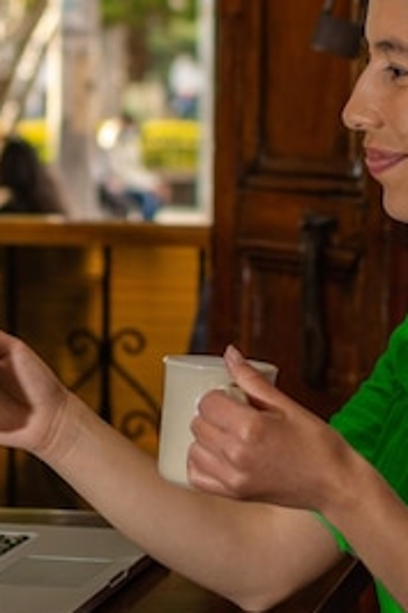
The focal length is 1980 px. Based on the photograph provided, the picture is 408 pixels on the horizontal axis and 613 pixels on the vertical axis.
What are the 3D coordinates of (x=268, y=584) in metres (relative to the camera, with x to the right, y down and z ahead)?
(0.06, 0.26, 1.92)

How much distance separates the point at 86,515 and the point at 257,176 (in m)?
1.61

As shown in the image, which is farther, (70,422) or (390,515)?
(70,422)

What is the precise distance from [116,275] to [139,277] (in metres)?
0.07

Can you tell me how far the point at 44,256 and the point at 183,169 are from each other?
15.0 meters

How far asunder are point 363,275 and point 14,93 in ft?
36.6

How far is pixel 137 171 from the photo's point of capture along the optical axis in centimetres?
1977

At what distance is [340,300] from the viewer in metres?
3.68

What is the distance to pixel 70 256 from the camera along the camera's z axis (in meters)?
5.89

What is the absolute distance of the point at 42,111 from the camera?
2597 cm

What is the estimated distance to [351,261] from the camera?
361 centimetres

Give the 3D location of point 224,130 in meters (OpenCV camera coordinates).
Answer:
(0.04, -0.35, 3.94)

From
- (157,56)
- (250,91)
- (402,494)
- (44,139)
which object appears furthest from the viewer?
(157,56)

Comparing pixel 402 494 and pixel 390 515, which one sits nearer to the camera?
pixel 390 515

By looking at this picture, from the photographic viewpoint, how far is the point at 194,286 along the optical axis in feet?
18.9

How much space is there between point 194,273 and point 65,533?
358 cm

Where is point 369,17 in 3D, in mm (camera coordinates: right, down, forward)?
(146, -254, 1735)

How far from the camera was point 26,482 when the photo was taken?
19.2 ft

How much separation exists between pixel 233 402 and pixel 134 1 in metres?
18.9

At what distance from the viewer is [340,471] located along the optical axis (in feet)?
4.73

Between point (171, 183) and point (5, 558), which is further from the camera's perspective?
point (171, 183)

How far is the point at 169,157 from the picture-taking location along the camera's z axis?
2115 cm

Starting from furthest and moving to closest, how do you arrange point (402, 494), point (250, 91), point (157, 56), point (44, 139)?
point (157, 56)
point (44, 139)
point (250, 91)
point (402, 494)
